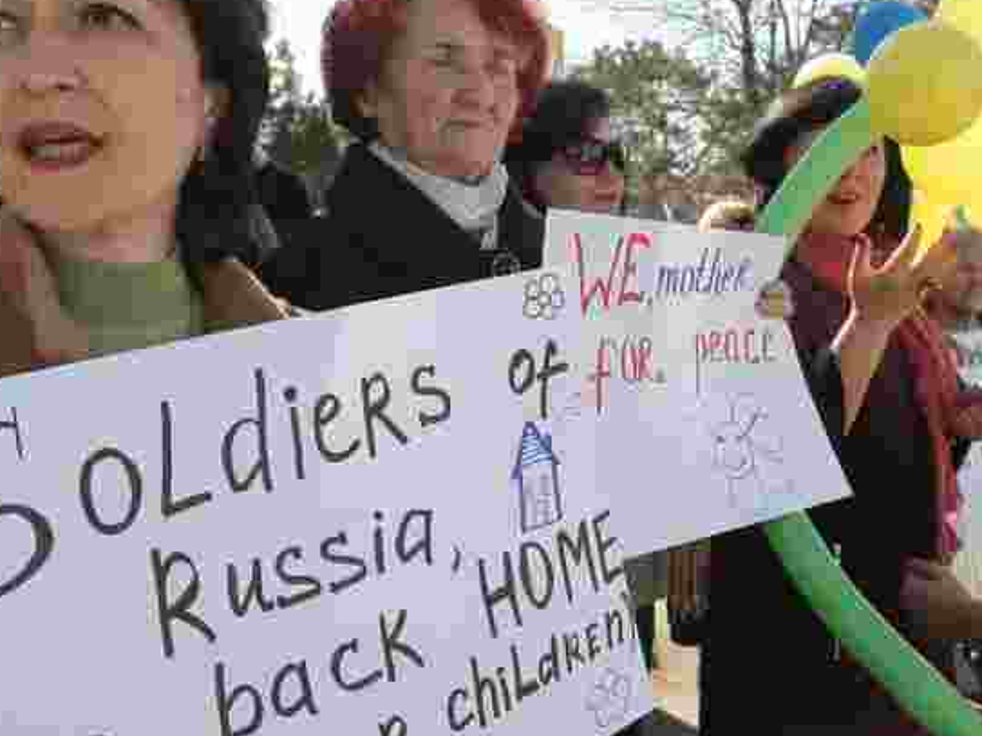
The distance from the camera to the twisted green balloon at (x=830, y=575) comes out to 6.2 ft.
